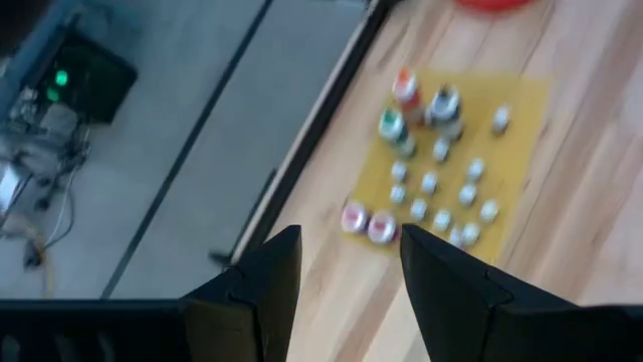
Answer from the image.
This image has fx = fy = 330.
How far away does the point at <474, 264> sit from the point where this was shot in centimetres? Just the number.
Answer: 7.5
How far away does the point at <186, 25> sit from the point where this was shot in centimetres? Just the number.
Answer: 232.4
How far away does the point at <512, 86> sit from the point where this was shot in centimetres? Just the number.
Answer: 44.9
